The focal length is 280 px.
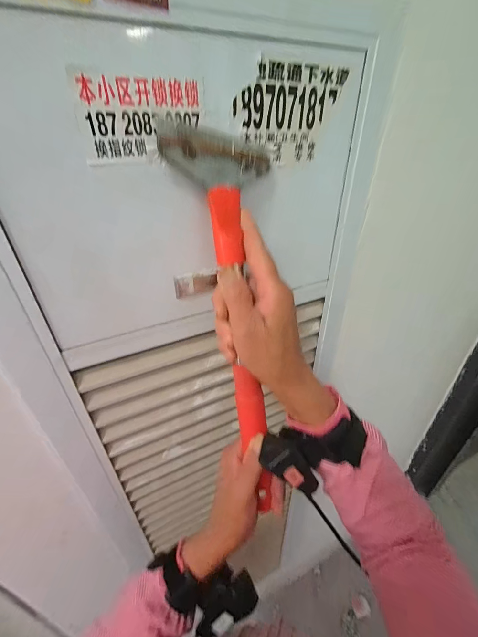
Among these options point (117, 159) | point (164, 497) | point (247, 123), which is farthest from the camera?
point (164, 497)

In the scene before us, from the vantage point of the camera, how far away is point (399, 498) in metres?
0.263

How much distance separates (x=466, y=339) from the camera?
71.0 centimetres

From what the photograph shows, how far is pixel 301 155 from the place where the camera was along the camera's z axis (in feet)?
0.875

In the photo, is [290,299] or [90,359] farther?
[90,359]

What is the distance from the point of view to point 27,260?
0.697ft

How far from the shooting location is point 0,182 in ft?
0.604

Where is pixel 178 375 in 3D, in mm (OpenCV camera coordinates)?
(-73, 68, 341)

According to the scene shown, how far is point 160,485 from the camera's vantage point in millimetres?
436

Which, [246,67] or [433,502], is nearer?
[246,67]

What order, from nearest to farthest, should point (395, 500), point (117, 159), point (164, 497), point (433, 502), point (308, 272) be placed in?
point (117, 159) → point (395, 500) → point (308, 272) → point (164, 497) → point (433, 502)

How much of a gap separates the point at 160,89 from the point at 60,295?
17.7 centimetres

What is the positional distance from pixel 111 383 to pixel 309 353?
277 mm

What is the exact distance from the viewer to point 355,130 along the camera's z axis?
27.8 centimetres

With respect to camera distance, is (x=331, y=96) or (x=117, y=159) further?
(x=331, y=96)

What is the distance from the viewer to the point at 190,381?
13.97 inches

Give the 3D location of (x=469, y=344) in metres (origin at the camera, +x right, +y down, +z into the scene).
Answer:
(0.582, 0.064, 0.717)

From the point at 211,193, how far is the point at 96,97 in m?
0.095

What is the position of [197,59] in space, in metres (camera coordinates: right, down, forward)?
(-0.029, -0.183, 0.196)

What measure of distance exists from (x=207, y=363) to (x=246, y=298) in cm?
14.3

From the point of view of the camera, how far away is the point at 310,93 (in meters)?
0.241

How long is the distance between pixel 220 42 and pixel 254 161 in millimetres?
81

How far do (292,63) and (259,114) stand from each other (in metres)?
0.046
